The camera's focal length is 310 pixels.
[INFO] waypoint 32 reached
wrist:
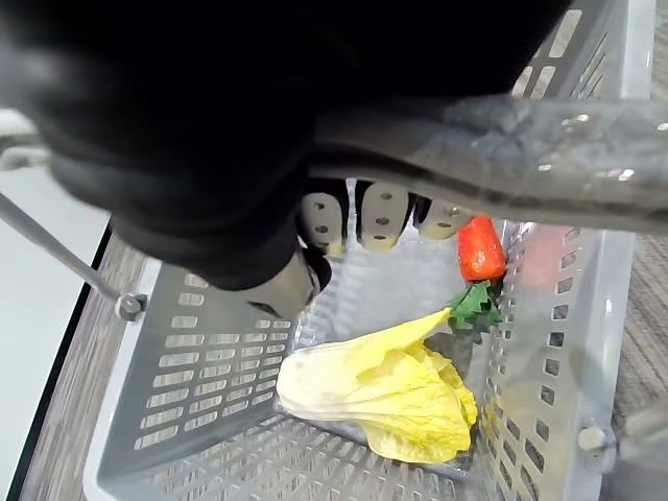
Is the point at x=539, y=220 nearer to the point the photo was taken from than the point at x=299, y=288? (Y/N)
Y
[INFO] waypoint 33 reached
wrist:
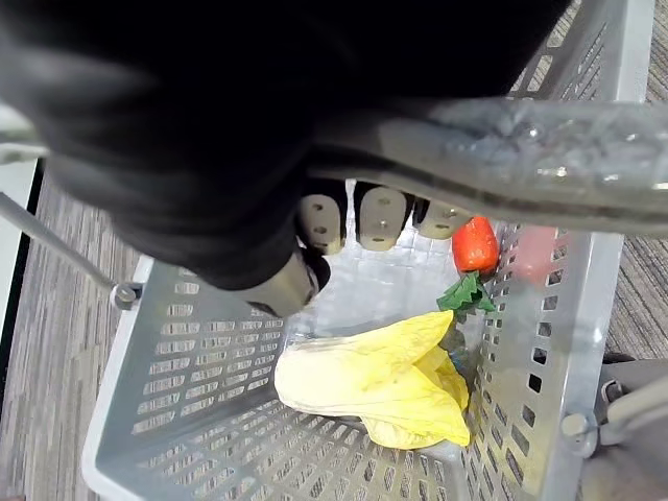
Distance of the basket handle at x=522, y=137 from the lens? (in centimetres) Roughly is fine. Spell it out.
Five centimetres
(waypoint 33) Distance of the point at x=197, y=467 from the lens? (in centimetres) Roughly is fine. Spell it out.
Twenty-four centimetres
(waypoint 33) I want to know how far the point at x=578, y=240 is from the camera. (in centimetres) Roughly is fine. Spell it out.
Fifteen centimetres
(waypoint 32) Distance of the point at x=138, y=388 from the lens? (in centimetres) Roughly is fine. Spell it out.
Twenty-two centimetres
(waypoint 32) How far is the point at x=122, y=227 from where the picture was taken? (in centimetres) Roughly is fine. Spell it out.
Six centimetres
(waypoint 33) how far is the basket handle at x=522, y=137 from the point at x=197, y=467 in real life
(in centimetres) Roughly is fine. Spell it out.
Twenty-nine centimetres
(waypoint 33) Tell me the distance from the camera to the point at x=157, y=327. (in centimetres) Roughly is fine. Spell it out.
Twenty-five centimetres
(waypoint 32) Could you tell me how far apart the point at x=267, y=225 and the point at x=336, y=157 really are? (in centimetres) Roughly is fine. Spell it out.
Two centimetres
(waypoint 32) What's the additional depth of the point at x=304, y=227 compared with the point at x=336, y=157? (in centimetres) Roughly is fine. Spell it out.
Four centimetres
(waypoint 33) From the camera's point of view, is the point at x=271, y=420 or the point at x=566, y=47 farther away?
The point at x=271, y=420
